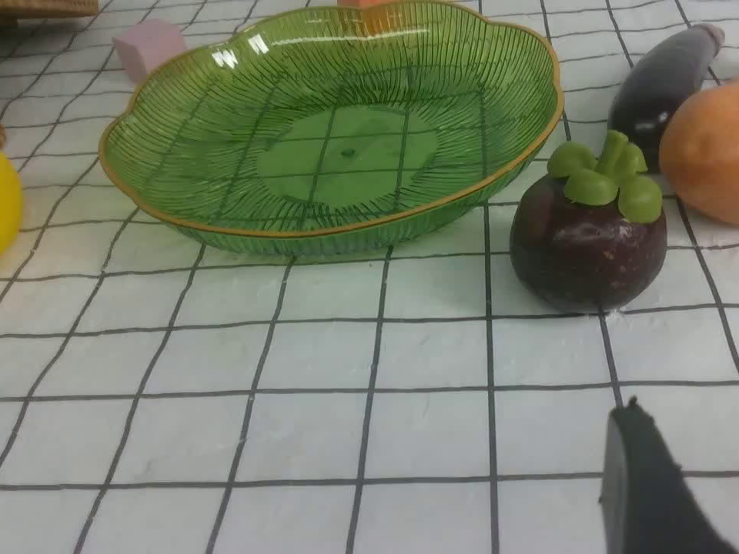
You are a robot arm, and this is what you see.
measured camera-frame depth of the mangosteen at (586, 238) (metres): 0.265
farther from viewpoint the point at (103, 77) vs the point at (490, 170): point at (103, 77)
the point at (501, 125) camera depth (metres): 0.412
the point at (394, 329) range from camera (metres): 0.307
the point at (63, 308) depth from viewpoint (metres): 0.355
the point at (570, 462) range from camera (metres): 0.245
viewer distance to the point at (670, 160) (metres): 0.309
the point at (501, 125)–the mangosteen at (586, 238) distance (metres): 0.165
